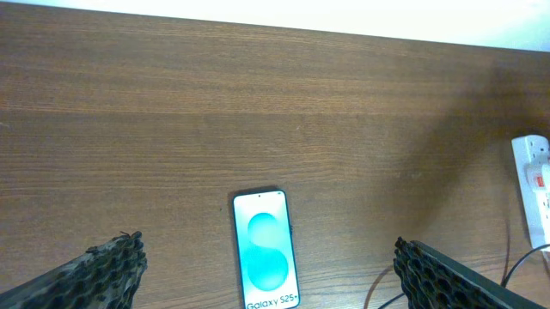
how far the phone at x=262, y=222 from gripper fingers Close to 11.5 in.
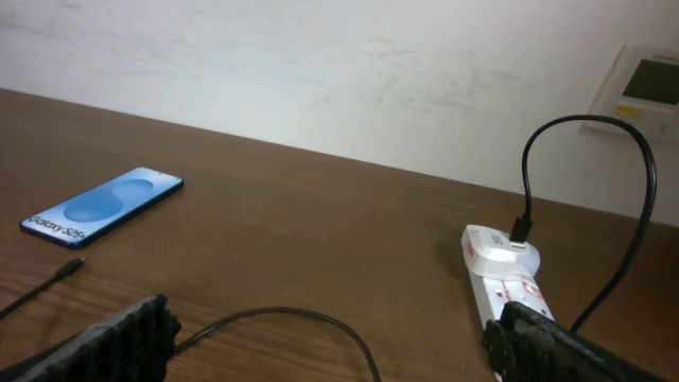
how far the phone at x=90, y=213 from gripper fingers Close to 15.0 in.
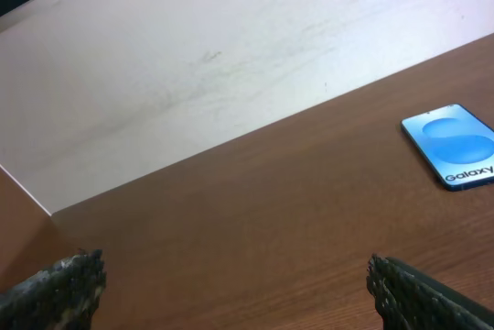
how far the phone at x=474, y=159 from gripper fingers Close to 13.0 in.
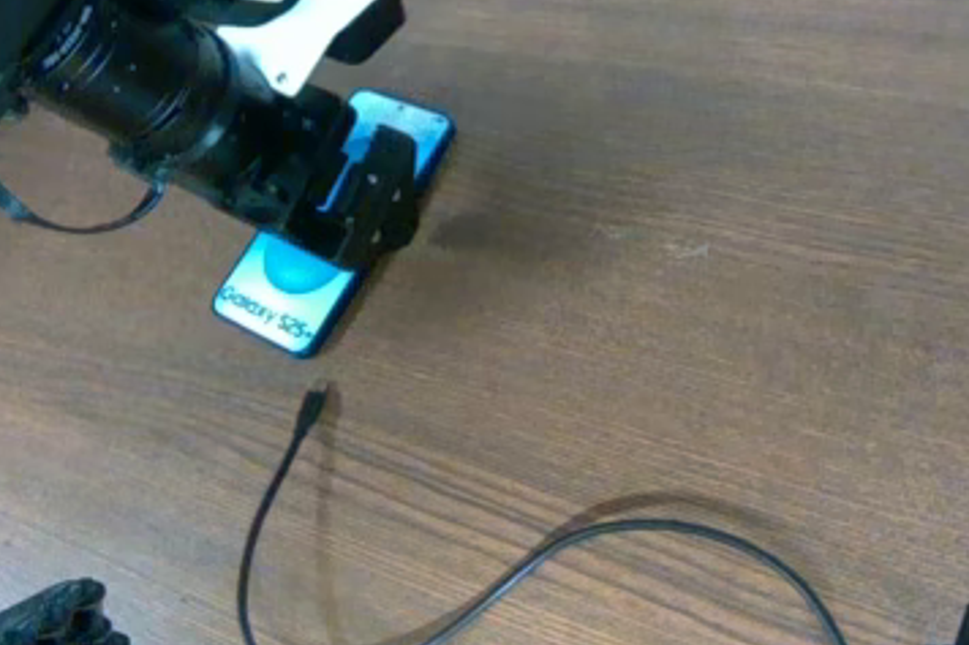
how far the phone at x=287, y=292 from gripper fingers Close to 16.1 in.
